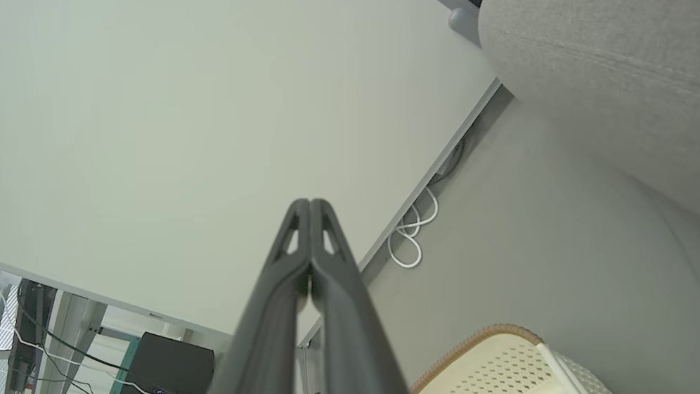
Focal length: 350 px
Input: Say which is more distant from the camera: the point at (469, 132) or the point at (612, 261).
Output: the point at (469, 132)
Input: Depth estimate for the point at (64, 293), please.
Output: about 94.9 cm
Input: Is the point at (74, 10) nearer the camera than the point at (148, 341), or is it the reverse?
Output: the point at (74, 10)
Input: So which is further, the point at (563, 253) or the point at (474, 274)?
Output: the point at (474, 274)
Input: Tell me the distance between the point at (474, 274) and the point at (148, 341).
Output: about 211.0 cm
